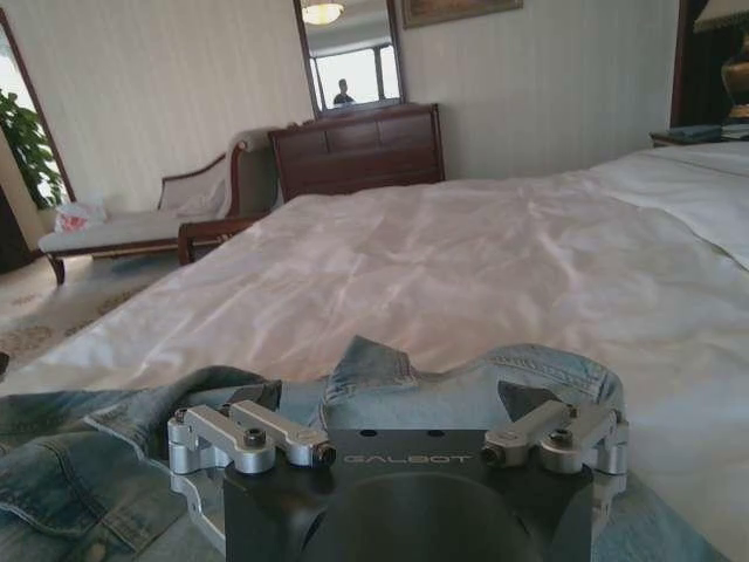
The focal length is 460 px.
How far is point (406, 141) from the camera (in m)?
2.945
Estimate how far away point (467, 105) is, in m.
3.240
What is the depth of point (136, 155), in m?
3.740
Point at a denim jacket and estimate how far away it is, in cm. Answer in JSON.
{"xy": [84, 482], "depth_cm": 40.4}
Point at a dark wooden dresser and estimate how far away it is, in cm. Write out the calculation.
Pixel: (383, 146)
Endpoints: (276, 161), (440, 140)
Span in the image = sqrt((440 - 276)**2 + (161 - 140)**2) = 165 px
Actual span ~ 110.5 cm
Depth = focal length * actual span / span in the image = 460 * 110.5 / 165 = 308.1 cm
